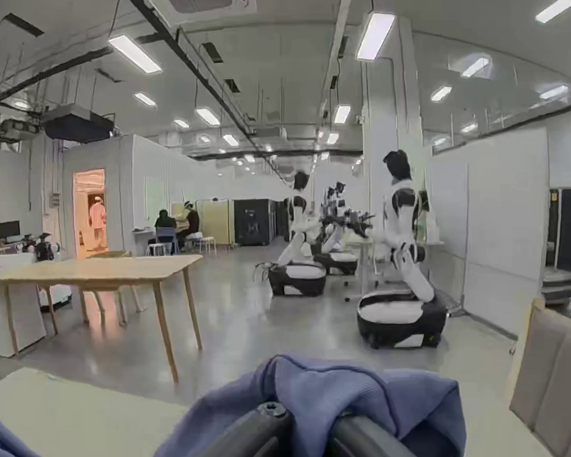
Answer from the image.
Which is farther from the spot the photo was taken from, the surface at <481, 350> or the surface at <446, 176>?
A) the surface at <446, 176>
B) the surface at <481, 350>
A) the surface at <446, 176>
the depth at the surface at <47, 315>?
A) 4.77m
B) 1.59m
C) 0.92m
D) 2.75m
D) 2.75m
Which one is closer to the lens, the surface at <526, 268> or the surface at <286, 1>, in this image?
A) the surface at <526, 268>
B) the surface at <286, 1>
A) the surface at <526, 268>
